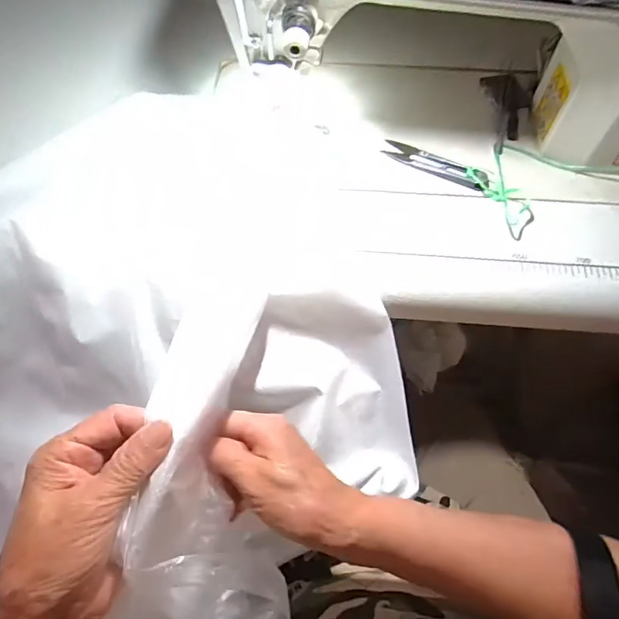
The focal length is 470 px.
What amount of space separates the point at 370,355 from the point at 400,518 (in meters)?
0.138

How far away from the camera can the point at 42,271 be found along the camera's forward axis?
14.51 inches

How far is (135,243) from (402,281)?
0.694 feet

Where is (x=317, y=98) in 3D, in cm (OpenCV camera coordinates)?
(0.8, -21.4, 47.3)

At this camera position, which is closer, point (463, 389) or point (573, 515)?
point (573, 515)

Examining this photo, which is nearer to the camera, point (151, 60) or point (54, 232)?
point (54, 232)

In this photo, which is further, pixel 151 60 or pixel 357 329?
pixel 151 60

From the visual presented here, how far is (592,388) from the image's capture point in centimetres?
88.8

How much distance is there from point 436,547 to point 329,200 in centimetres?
27.4

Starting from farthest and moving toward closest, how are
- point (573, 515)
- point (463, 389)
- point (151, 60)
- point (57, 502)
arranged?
point (463, 389), point (573, 515), point (151, 60), point (57, 502)

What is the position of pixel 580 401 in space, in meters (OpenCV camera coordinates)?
(0.519, 0.176, 0.892)

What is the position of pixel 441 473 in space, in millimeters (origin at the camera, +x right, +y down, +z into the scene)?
(149, 186, 526)

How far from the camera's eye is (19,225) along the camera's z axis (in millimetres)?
367

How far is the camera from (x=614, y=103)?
1.191ft

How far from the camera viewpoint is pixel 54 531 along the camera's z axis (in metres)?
0.220

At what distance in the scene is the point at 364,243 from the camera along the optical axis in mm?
385

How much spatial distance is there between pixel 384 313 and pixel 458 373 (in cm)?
70.5

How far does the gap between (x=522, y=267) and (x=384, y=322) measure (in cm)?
11.8

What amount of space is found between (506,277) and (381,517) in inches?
8.15

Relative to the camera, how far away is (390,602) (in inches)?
12.97

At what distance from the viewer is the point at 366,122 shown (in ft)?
1.509

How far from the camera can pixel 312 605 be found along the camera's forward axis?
0.342m

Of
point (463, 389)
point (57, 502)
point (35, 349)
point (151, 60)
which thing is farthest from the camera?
point (463, 389)
